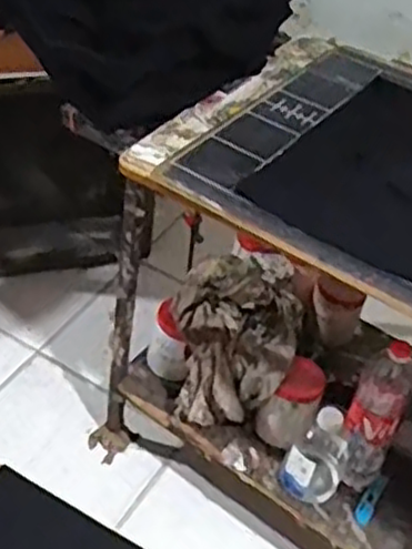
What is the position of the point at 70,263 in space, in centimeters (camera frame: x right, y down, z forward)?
(-35.9, -2.9, 205.0)

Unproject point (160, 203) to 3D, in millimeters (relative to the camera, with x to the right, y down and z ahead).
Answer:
(-124, -193, 2104)

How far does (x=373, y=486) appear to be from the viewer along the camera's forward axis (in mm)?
1452

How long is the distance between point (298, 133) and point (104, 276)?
93.1cm

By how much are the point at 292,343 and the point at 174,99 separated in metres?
0.51

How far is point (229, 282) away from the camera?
1488mm

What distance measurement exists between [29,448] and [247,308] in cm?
53.3

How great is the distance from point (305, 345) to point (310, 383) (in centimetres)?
24.5

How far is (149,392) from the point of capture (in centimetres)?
156.2

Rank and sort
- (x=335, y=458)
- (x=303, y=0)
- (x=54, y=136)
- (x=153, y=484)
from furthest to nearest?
1. (x=303, y=0)
2. (x=54, y=136)
3. (x=153, y=484)
4. (x=335, y=458)

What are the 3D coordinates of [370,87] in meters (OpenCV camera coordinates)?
(0.282, -0.323, 1.343)

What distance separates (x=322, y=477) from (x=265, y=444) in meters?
0.14

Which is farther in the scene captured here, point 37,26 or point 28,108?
point 28,108

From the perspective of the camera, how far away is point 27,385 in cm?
177.7

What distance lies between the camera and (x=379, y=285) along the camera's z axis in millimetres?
988

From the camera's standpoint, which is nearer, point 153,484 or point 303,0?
point 153,484

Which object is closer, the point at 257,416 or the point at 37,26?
the point at 37,26

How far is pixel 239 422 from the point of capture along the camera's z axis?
146.0cm

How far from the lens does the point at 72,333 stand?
189.1cm

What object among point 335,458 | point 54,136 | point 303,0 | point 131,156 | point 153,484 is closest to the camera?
point 131,156

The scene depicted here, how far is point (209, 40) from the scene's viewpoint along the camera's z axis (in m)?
1.17

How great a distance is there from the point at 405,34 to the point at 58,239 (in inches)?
48.74

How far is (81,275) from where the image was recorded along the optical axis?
202.1 cm
